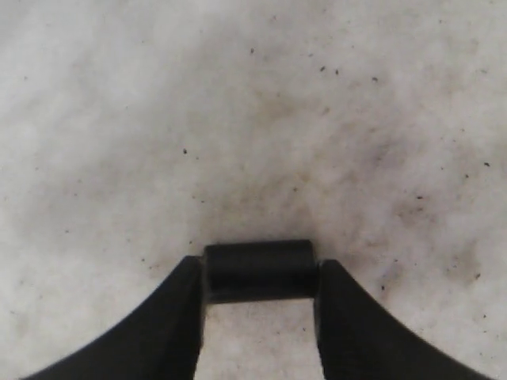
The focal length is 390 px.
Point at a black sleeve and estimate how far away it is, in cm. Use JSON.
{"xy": [259, 271], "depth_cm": 11.5}
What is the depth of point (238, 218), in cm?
12.5
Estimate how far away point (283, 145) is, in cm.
12.1
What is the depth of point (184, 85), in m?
0.116
